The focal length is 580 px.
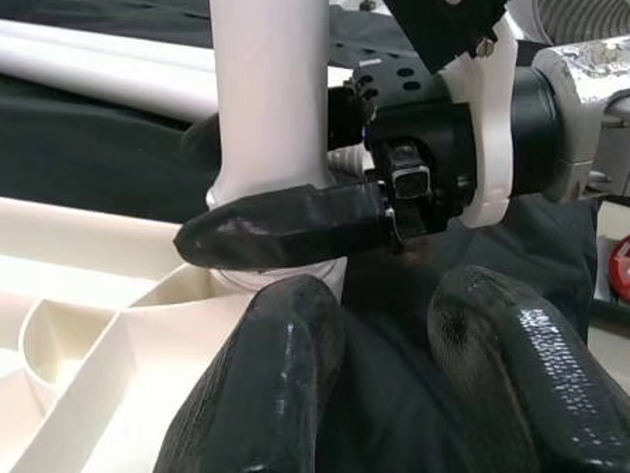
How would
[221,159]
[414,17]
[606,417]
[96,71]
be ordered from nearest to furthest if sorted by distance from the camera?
[606,417], [414,17], [221,159], [96,71]

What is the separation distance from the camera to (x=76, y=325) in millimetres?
210

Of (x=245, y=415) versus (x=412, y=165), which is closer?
(x=245, y=415)

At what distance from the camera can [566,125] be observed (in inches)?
7.77

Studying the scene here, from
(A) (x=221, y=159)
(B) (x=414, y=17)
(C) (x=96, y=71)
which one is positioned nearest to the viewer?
(B) (x=414, y=17)

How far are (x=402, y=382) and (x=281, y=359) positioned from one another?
170 mm

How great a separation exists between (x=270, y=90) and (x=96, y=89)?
0.245 meters

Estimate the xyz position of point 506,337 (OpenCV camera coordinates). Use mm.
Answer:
(24, 13, 70)

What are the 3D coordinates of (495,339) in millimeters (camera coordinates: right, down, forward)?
(23, 13, 72)

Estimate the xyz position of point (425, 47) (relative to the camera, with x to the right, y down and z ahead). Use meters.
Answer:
(0.034, -0.058, 0.178)

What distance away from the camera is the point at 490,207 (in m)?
0.196

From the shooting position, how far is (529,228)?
0.335 metres

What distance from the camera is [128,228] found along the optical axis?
241 mm

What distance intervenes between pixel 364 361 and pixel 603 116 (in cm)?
12.7

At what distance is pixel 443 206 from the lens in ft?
0.652

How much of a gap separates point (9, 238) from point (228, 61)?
0.131 metres

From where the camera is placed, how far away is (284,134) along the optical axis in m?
0.203

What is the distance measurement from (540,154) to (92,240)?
182 mm

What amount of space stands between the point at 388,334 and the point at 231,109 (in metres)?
0.116

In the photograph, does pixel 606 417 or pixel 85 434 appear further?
pixel 85 434

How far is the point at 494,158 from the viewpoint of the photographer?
0.628 ft

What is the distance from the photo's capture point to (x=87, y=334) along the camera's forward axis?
0.210 meters
